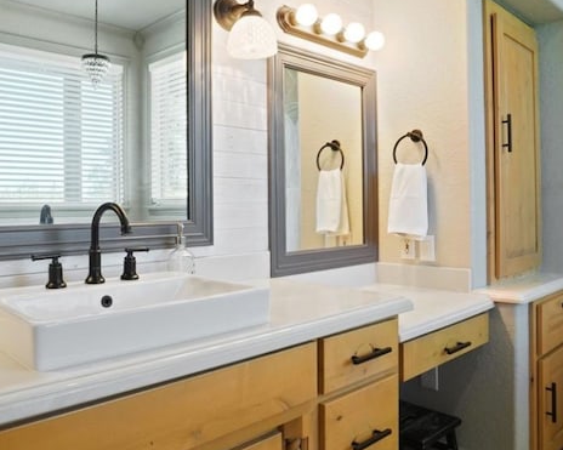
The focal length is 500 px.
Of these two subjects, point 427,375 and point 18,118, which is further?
point 427,375

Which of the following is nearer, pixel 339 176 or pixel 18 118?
pixel 18 118

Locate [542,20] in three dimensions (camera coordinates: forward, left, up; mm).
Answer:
(2434, -1227, 966)

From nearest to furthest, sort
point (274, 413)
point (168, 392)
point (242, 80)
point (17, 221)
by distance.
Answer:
1. point (168, 392)
2. point (274, 413)
3. point (17, 221)
4. point (242, 80)

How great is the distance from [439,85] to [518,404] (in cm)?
128

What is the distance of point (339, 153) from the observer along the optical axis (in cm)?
219

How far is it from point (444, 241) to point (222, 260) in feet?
3.19

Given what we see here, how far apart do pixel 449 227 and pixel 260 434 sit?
134cm

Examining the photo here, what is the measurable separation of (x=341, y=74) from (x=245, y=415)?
1.58m

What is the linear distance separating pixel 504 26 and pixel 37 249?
2035 mm

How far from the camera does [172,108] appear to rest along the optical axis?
1.60 meters

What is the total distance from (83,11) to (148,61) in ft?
0.76

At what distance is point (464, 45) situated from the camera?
6.69ft

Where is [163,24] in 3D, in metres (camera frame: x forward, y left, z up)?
(1.58, 0.38, 0.64)

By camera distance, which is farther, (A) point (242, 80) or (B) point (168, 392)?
(A) point (242, 80)

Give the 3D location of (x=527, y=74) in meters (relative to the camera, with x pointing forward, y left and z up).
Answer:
(2.38, -1.13, 0.69)

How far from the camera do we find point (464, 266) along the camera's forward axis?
208 centimetres

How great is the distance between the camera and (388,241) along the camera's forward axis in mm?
2323

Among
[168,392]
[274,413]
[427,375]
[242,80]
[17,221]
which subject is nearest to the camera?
[168,392]

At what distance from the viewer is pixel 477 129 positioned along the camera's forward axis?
209cm

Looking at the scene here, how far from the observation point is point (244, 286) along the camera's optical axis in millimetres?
1219

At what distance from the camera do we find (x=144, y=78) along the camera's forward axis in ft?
5.04

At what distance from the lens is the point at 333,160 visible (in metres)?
2.17
